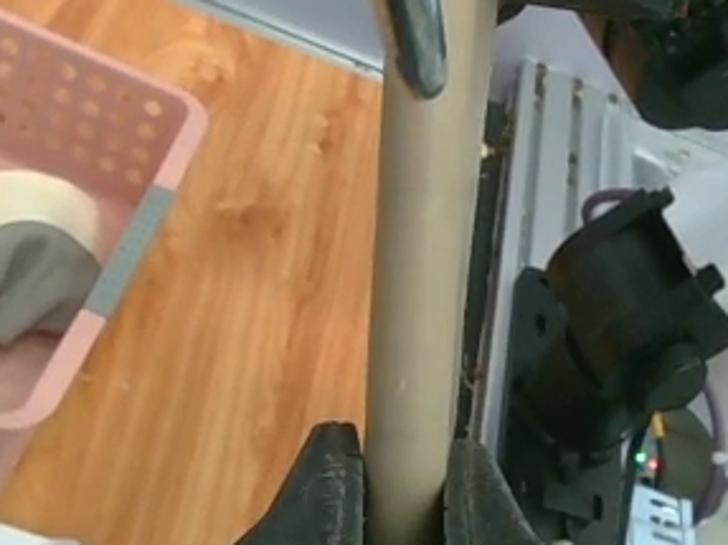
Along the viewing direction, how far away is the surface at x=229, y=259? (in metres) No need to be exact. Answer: 0.60 m
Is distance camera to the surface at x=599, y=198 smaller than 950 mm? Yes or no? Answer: yes
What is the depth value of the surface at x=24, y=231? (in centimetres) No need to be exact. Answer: 49 cm
